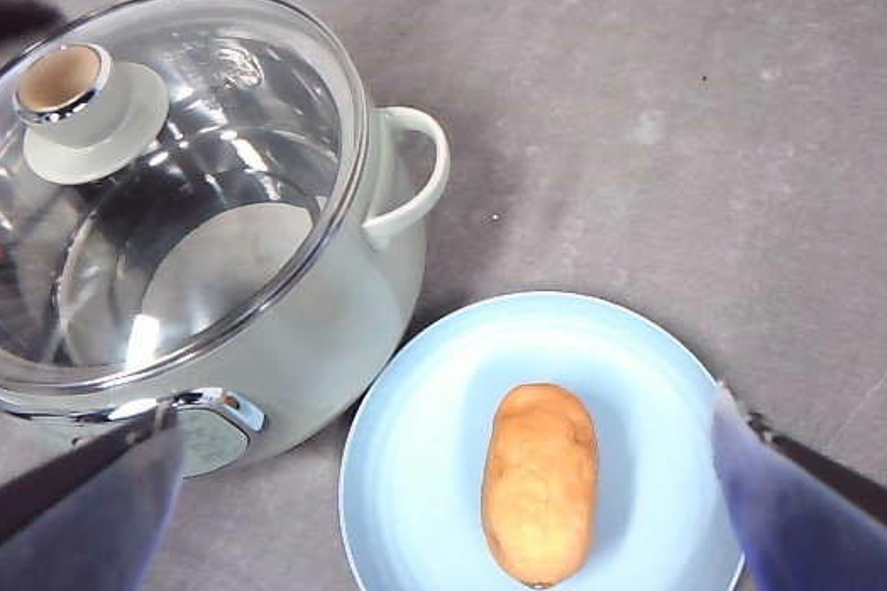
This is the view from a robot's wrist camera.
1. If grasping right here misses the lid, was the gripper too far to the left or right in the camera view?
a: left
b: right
b
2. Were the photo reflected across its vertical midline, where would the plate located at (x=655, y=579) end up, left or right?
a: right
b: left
b
